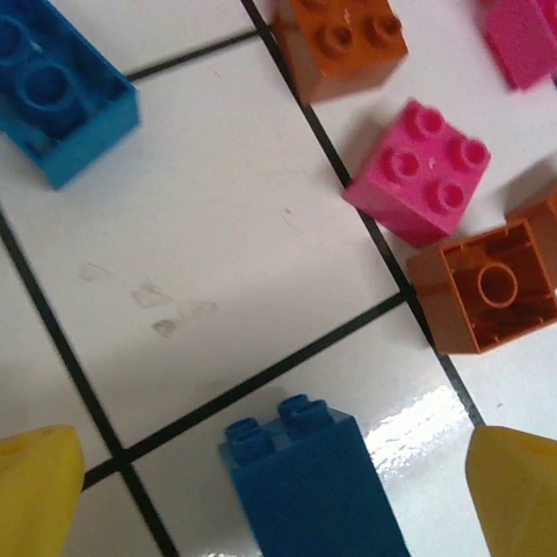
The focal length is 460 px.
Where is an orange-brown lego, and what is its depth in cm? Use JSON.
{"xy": [341, 46], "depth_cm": 13.6}
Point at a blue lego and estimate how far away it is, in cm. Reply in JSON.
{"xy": [305, 480], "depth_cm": 10.3}
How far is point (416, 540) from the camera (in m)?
0.137
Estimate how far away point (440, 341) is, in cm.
14.0
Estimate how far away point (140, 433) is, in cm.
12.6
